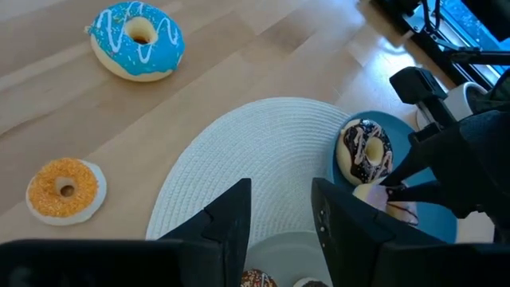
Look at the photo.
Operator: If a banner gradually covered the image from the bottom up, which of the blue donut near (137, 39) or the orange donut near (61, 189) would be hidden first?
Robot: the orange donut
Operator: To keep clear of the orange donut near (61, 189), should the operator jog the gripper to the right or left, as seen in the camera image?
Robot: right
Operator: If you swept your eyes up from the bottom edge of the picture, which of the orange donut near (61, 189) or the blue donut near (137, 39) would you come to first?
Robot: the orange donut
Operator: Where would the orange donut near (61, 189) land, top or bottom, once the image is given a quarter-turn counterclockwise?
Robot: bottom
